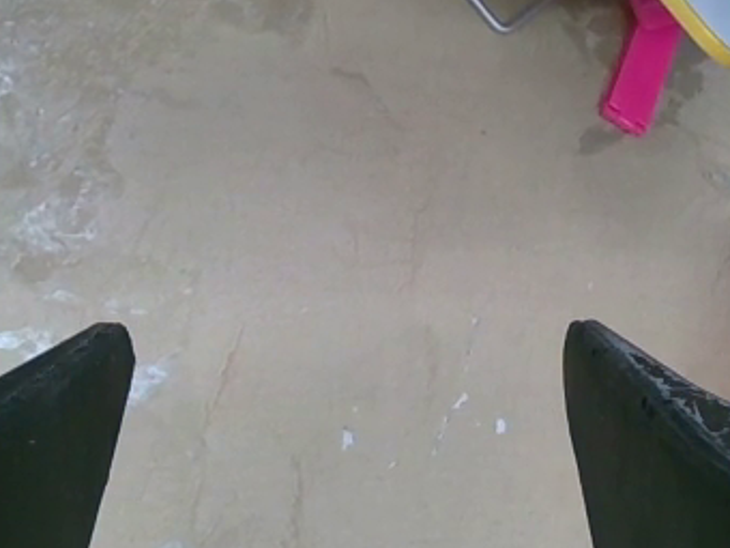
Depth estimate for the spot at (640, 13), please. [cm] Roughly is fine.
42 centimetres

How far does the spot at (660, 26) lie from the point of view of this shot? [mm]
426 millimetres

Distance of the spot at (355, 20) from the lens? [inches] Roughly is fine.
15 inches

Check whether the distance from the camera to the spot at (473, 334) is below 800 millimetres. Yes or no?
Yes

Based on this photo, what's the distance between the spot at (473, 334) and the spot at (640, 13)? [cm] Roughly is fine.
19 centimetres

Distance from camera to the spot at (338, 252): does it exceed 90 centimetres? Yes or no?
No

